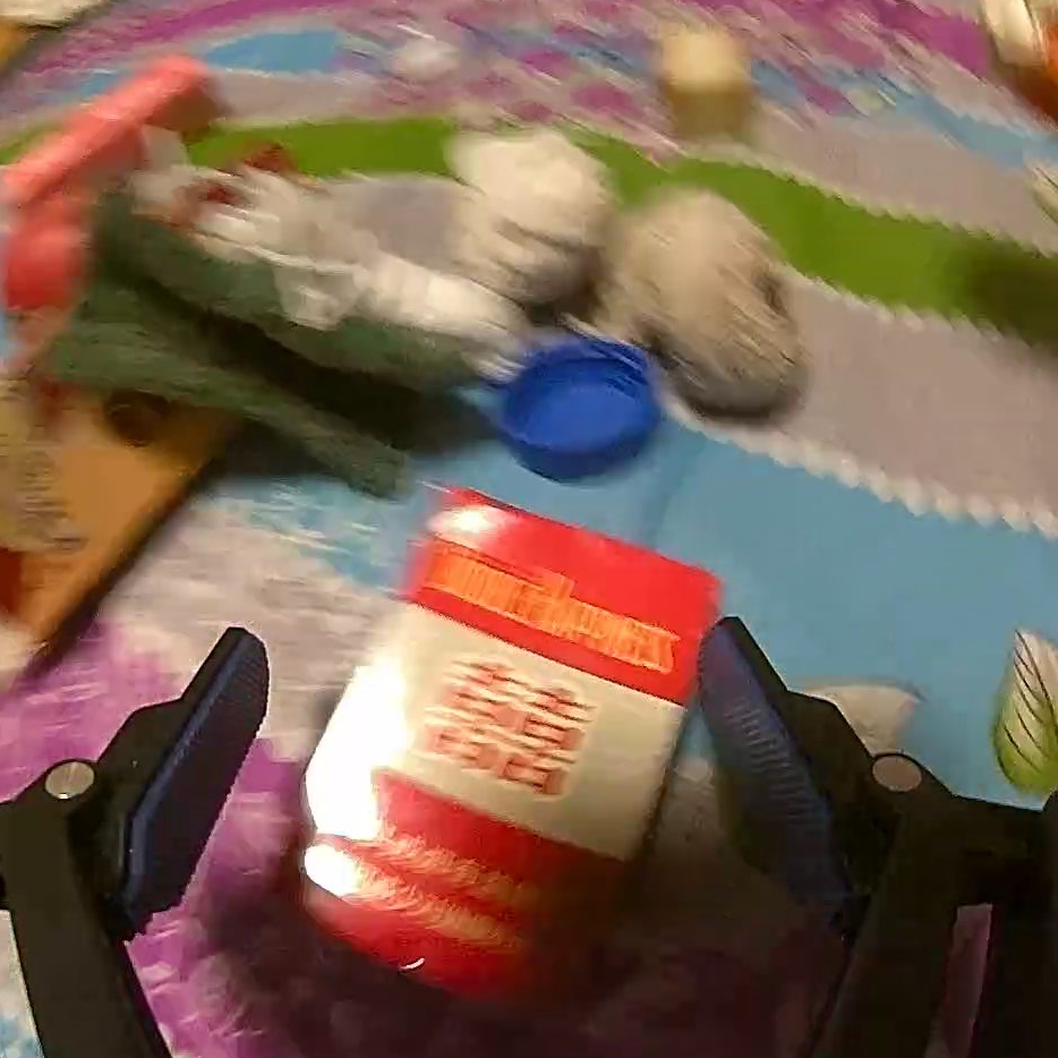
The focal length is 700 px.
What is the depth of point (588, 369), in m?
0.159
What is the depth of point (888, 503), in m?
0.141
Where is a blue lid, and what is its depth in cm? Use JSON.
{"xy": [574, 406], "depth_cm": 15.9}
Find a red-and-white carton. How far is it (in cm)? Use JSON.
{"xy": [512, 757], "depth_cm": 10.4}
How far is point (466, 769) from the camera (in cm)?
10.4
